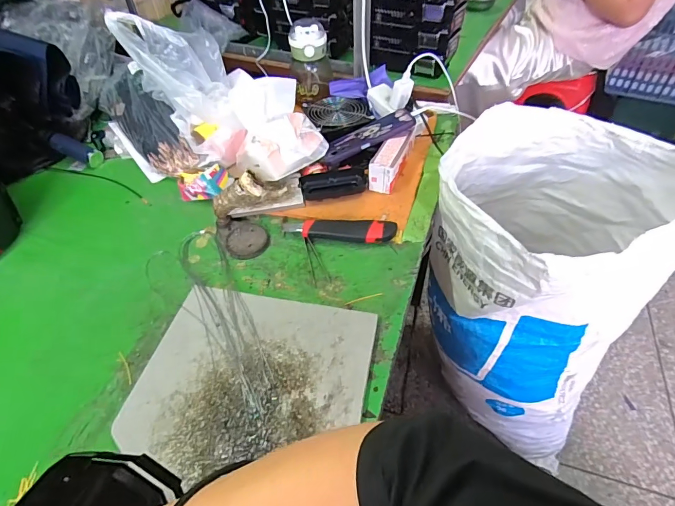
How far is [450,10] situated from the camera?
83.7 centimetres

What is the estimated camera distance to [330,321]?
1.581 feet

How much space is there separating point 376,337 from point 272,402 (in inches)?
5.65

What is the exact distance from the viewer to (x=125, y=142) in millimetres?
763

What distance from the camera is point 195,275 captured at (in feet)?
1.837

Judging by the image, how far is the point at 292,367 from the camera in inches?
17.36

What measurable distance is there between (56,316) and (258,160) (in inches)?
14.34

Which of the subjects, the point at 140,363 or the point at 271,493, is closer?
the point at 271,493

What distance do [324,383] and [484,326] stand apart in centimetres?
34.5

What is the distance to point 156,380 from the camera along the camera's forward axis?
44.3 centimetres

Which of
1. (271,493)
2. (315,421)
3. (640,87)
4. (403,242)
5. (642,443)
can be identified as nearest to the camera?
(271,493)

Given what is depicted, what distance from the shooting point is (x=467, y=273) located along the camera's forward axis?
59.2 cm

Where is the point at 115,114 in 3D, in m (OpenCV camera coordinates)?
(-0.453, -0.281, 0.793)

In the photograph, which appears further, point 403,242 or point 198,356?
point 403,242

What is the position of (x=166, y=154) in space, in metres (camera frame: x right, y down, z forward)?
(-0.316, -0.180, 0.716)

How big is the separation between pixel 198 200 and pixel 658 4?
157.9cm

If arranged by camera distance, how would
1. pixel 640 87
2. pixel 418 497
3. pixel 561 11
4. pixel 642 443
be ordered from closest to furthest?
pixel 418 497 < pixel 642 443 < pixel 561 11 < pixel 640 87

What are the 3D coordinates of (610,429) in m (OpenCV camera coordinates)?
(0.721, 0.469, 1.030)

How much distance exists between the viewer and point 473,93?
55.70 inches

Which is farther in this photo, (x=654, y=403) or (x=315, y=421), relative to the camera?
(x=654, y=403)

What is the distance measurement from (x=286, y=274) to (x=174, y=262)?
174 mm

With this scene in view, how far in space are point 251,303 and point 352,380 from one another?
0.168 meters

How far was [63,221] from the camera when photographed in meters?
0.656
